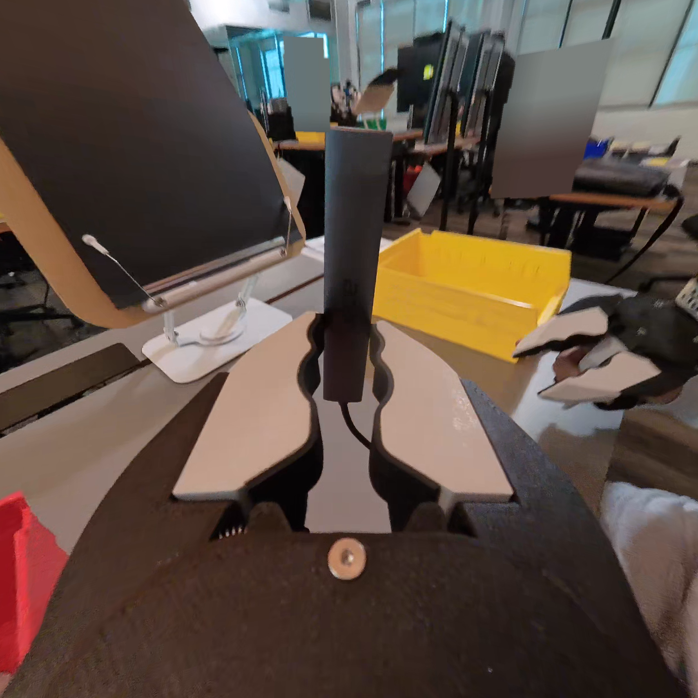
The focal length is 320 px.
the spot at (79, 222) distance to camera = 34 centimetres.
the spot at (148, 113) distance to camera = 39 centimetres.
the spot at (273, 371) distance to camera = 10 centimetres.
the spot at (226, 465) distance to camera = 7 centimetres.
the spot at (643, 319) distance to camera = 27 centimetres.
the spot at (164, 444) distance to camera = 7 centimetres.
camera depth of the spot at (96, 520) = 6 centimetres.
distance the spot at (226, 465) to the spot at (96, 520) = 2 centimetres.
